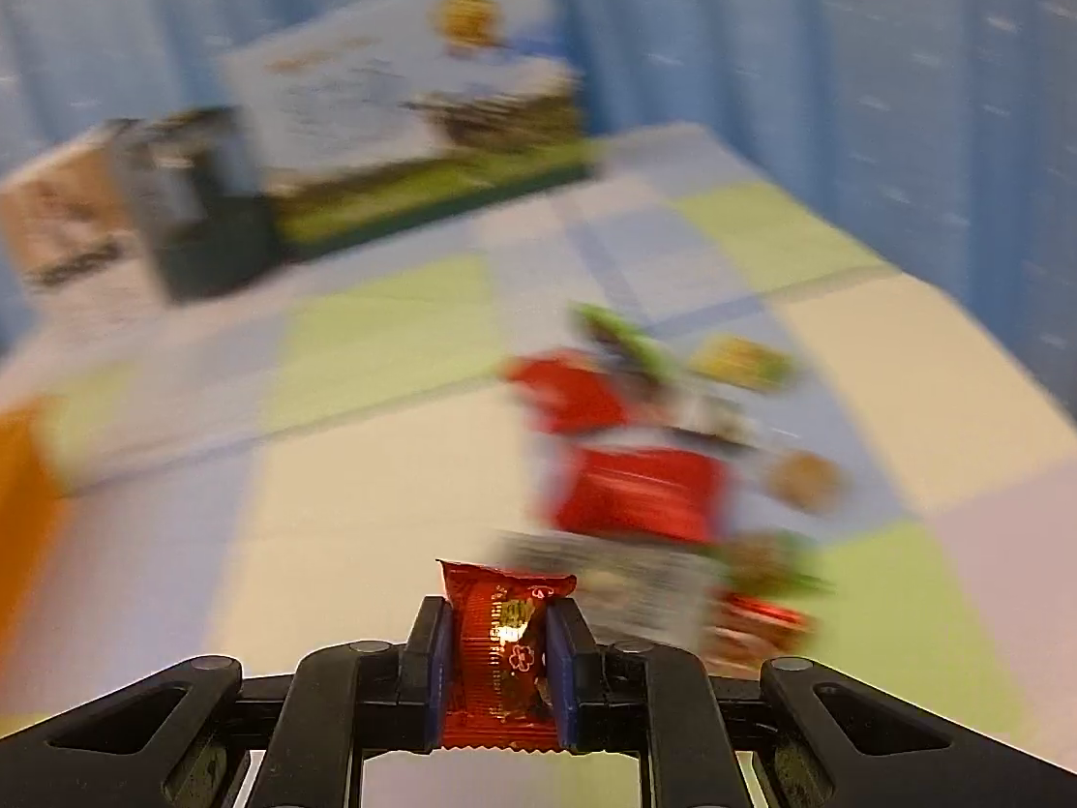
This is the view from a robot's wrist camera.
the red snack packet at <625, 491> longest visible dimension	56mm
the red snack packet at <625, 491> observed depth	262mm
